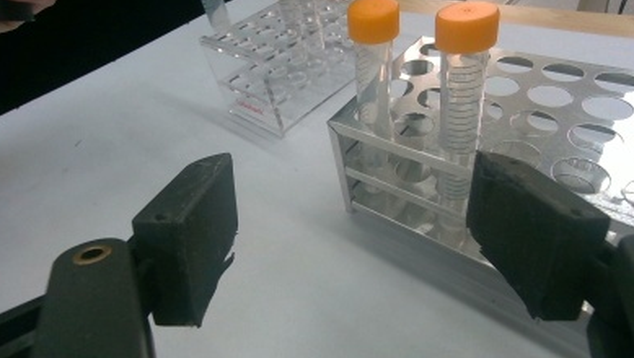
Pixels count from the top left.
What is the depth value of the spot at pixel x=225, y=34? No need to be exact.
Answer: approximately 0.30 metres
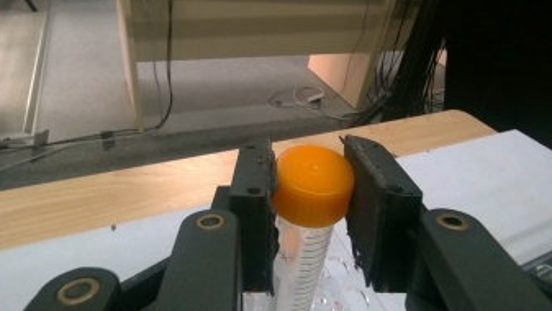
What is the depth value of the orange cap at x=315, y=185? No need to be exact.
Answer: approximately 0.09 metres
